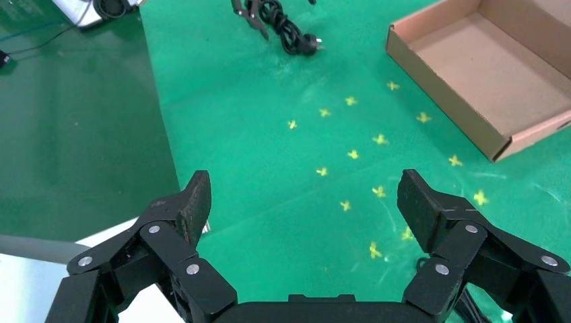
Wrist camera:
From this vantage point, how far off is the spot at pixel (x=389, y=243) (centimeters)? Tell me briefly. -> 34.2 cm, roughly.
Guess how far the spot at pixel (x=163, y=66) is from the lens. I need it in centimeters. Tell me briefly. -> About 54.6 cm.
How do the spot at pixel (x=241, y=284) and the spot at pixel (x=516, y=80) compare, which is closer to the camera? Tell me briefly. -> Looks like the spot at pixel (x=241, y=284).
How far does the camera sit from the spot at pixel (x=546, y=140) (centimeters)? Tell me briefly. -> The camera is 37.5 cm from the spot at pixel (x=546, y=140).
Can you see whether the spot at pixel (x=20, y=56) or the spot at pixel (x=476, y=91) is farther from the camera? Tell me briefly. -> It's the spot at pixel (x=20, y=56).
So how far is the spot at pixel (x=20, y=56) from the spot at pixel (x=546, y=140) (centimeters)? Tell me briefly. -> I'd say 273.1 cm.
